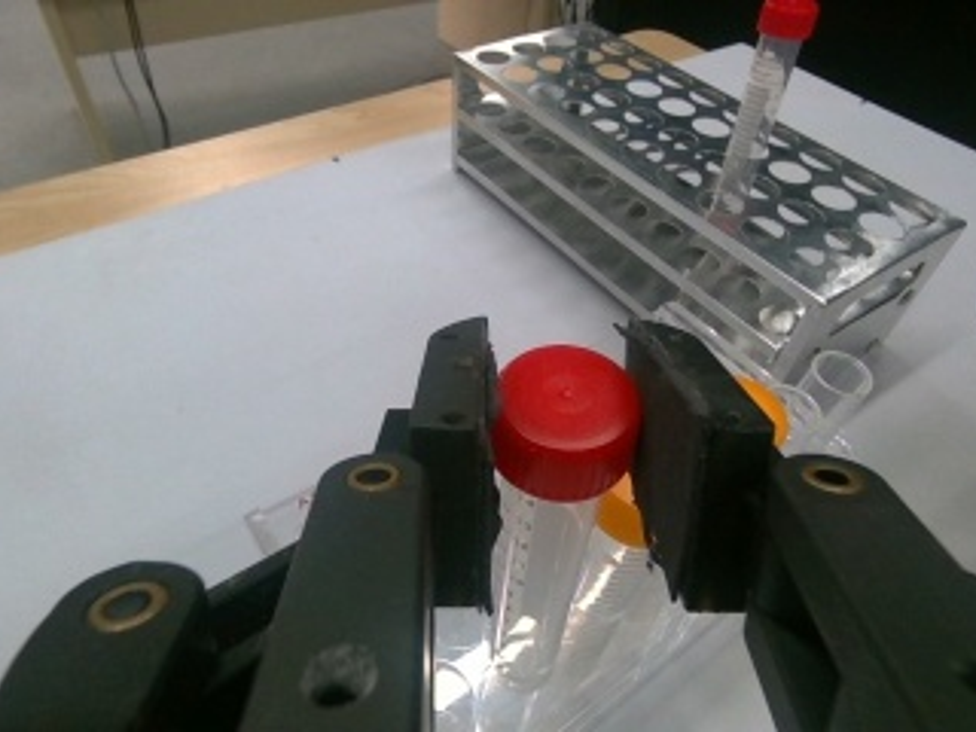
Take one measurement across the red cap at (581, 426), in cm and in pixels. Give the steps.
Real size ≈ 2.0 cm
Endpoints: (501, 413), (636, 436)
Apparent size = √((636 − 501)² + (436 − 413)²) = 137 px
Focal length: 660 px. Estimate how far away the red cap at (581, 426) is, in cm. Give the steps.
Depth = focal length × real size ÷ apparent size = 660 × 2.0 ÷ 137 = 9.6 cm
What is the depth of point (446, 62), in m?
2.19
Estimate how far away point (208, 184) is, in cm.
42.6
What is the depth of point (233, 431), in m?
0.27
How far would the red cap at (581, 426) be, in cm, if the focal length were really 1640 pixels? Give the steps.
Depth = focal length × real size ÷ apparent size = 1640 × 2.0 ÷ 137 = 23.9 cm
